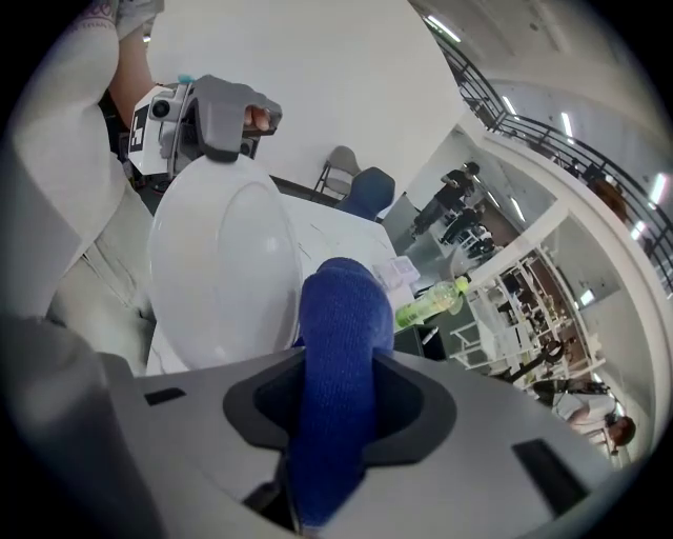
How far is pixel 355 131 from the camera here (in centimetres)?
143.3

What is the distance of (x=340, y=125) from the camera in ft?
4.506

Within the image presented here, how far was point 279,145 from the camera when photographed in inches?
57.70

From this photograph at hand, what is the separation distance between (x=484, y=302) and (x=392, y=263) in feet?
9.746

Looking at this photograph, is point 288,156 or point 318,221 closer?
point 318,221

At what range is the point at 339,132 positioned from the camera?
1428mm

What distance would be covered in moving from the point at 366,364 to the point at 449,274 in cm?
144.4

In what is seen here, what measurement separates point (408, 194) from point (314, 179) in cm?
408.9

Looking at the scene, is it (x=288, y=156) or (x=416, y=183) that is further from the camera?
(x=416, y=183)

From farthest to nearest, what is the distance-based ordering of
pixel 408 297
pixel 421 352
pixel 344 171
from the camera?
pixel 344 171, pixel 408 297, pixel 421 352

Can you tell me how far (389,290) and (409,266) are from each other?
115 millimetres

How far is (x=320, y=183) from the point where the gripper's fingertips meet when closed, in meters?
2.148

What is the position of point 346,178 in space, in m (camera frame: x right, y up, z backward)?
(0.083, 1.193, -1.903)

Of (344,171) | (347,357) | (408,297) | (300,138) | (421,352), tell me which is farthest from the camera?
(344,171)

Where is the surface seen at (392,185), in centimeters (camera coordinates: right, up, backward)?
(51.1, 81.7, -139.7)

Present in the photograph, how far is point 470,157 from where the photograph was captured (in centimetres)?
347.8

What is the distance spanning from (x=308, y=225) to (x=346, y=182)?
172.3 centimetres

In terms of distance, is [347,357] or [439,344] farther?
[439,344]

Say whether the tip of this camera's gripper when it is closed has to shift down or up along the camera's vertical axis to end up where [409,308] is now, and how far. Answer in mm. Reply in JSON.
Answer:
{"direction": "down", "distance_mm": 58}

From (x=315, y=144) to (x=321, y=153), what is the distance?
0.382 feet

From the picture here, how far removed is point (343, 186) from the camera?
66.42 inches

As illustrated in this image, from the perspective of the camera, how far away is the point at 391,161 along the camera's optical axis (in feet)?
5.715

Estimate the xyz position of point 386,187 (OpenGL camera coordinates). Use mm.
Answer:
(449, 796, -1409)

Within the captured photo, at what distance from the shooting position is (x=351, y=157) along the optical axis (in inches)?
65.42

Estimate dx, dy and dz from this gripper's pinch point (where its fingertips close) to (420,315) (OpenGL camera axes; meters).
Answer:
(0.224, -0.070, -0.289)

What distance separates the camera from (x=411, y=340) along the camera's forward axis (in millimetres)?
308

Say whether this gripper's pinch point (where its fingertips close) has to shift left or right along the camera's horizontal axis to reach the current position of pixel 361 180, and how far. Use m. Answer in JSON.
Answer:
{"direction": "right", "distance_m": 0.211}
